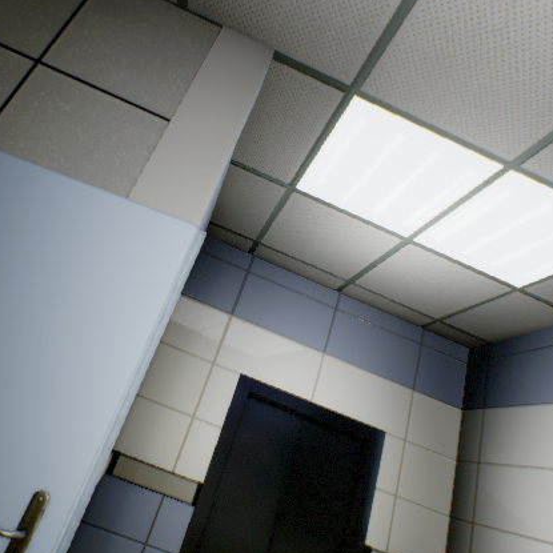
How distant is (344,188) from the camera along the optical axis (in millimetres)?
3084

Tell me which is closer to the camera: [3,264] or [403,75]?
[3,264]

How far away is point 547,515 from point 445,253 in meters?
2.01

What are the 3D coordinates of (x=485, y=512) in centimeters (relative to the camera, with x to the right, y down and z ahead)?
(174, 198, 377)

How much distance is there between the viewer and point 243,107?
206 cm

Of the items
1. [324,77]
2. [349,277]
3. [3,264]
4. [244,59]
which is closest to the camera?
[3,264]

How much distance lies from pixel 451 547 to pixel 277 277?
287 cm

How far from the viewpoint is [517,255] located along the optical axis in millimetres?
3198

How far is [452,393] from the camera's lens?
180 inches

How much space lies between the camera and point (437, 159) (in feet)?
8.59

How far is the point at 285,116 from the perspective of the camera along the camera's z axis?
2.64 m

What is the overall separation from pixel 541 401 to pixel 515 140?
2386 mm

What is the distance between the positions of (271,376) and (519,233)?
232 cm

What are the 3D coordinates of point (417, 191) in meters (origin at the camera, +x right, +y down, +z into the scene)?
(0.92, -0.57, 2.90)

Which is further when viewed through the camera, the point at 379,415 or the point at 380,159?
the point at 379,415

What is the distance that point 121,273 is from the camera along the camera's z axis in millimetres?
1452

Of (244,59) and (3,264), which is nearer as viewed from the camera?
(3,264)

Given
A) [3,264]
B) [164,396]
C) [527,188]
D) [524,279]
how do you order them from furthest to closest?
[164,396] → [524,279] → [527,188] → [3,264]

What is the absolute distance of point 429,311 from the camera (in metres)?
4.34

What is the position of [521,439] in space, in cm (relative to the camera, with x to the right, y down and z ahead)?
(202, 135, 374)

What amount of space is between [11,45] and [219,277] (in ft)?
8.82

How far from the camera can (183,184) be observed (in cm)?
182

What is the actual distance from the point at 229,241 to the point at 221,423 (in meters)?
1.73
